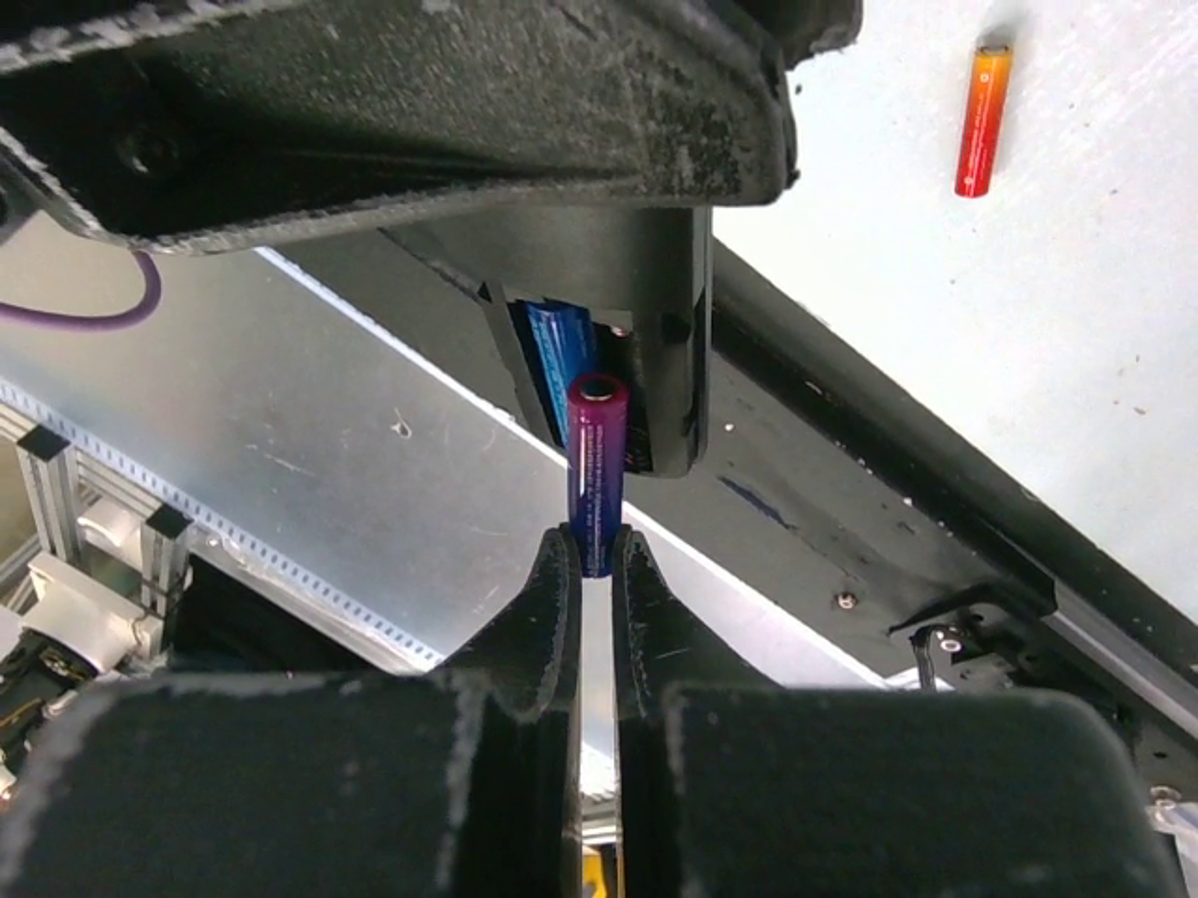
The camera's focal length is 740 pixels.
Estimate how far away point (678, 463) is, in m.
0.138
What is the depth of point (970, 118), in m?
0.223
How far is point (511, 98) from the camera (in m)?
0.065
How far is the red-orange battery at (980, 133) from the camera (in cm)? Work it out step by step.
True size ≈ 4.3 cm
Edges: (970, 197), (995, 48)
Size in the image = √((995 - 970)² + (197 - 48)²) = 151 px
Depth = focal length · true size / size in the image = 740 · 4.3 / 151 = 21.1 cm
